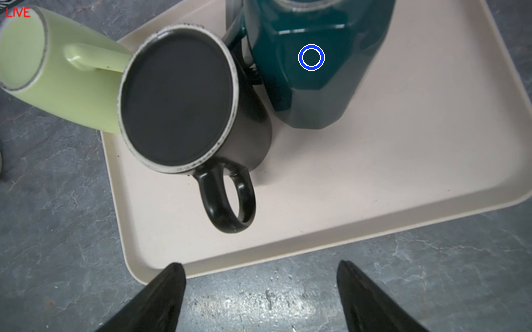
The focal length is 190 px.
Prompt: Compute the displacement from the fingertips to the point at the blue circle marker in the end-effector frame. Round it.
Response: 1 inch right / 4 inches up / 1 inch forward

